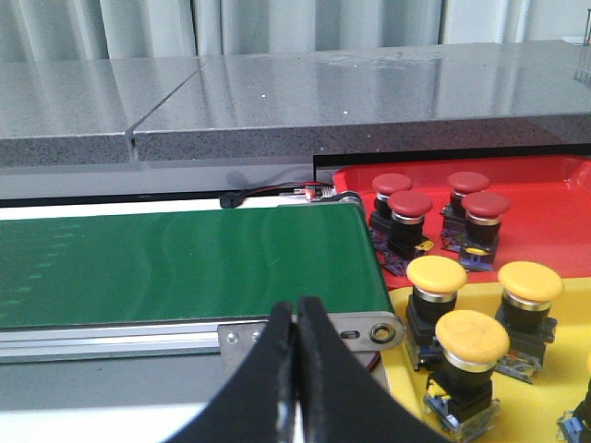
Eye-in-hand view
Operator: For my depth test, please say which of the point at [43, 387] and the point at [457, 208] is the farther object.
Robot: the point at [457, 208]
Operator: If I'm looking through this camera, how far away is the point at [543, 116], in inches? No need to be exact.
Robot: 21 inches
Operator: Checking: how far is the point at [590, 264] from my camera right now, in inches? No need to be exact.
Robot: 17 inches
